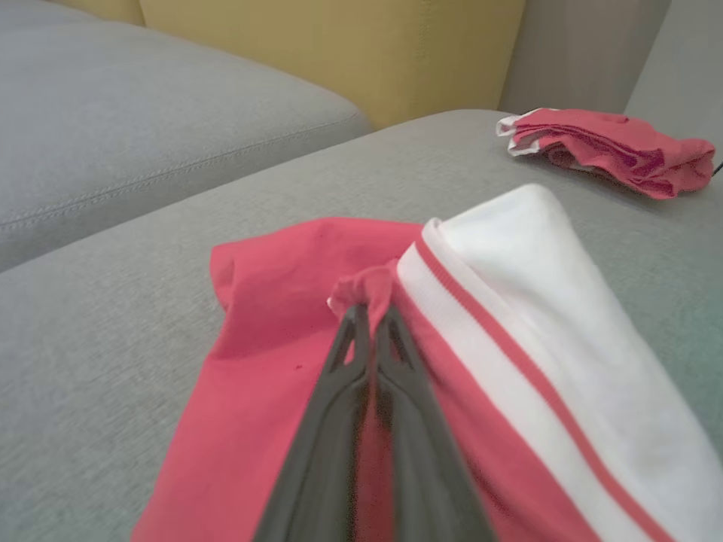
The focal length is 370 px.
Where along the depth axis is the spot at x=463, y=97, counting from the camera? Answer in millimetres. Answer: ~650 millimetres.
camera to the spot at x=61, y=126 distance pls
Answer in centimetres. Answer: ~42.2 centimetres.
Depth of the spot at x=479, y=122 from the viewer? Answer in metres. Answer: ~0.447 metres.
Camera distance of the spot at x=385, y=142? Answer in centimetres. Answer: ~38.1 centimetres.
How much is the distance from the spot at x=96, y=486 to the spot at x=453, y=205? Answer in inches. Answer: ~9.7 inches.
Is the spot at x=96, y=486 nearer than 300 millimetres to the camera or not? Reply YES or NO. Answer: YES.
